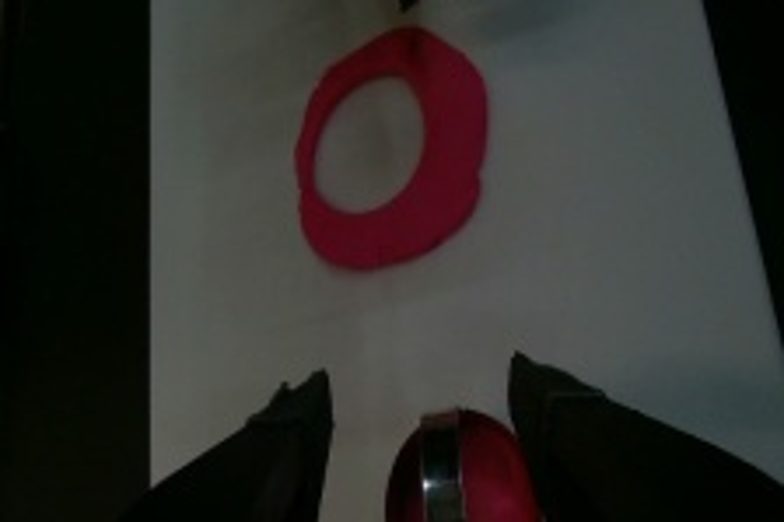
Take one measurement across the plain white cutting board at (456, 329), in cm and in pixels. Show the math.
Actual size: about 26.1 cm
Edge pixels: (152, 329), (775, 329)
Apparent size = 775 - 152 = 623 px
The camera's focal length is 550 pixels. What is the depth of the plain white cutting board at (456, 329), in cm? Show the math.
Distance = focal length * actual size / apparent size = 550 * 26.1 / 623 = 23.0 cm
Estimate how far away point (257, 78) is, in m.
0.275
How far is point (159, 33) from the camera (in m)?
0.300
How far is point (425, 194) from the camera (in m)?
0.237
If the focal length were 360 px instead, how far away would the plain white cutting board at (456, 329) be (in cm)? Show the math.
Distance = focal length * actual size / apparent size = 360 * 26.1 / 623 = 15.1 cm
